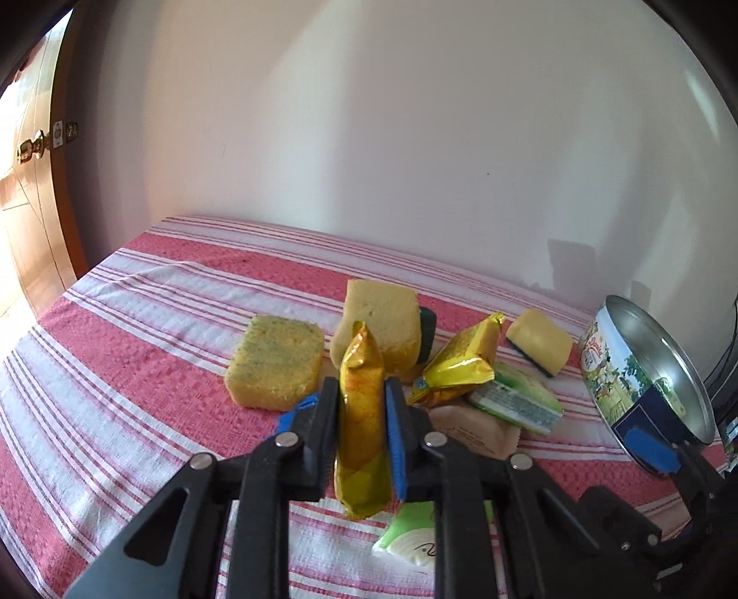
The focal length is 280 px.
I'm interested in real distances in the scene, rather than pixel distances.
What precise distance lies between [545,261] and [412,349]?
31.3 cm

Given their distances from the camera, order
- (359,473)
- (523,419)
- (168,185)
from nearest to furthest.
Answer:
1. (359,473)
2. (523,419)
3. (168,185)

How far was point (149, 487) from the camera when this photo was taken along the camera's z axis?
0.336 ft

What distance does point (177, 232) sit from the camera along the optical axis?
32.7cm

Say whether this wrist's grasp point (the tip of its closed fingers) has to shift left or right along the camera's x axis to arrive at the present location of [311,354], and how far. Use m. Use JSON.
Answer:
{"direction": "left", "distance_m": 0.031}

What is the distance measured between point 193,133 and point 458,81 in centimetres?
37.4

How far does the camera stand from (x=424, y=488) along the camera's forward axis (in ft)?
0.211

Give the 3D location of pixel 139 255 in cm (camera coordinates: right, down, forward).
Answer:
(-28.1, -7.6, 27.2)

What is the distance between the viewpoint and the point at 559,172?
0.261 metres

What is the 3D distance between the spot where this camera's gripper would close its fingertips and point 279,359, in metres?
0.064

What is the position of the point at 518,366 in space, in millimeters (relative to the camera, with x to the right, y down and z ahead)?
(146, 47, 232)

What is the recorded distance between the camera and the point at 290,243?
1.114ft

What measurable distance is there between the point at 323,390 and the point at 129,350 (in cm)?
18.0

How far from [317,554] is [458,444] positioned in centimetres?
9.8

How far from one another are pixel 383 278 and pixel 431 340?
129 mm

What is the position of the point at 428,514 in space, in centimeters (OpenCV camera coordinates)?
(3.1, 9.2, 10.5)

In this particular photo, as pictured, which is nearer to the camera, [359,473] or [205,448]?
[359,473]

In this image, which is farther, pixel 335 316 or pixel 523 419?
pixel 335 316

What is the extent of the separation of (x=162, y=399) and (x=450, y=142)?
377mm

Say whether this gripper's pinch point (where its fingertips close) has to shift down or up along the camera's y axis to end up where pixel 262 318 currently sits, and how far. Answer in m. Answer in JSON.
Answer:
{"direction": "up", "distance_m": 0.033}

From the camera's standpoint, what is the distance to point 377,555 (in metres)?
0.098

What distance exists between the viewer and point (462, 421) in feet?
0.514

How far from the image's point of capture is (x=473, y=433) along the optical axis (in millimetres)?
151

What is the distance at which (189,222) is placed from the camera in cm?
35.7

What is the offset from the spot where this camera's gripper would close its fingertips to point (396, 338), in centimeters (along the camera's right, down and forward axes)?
(2.0, -2.2, 2.9)

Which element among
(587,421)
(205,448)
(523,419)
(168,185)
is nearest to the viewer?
(205,448)

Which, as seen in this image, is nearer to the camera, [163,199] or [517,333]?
[517,333]
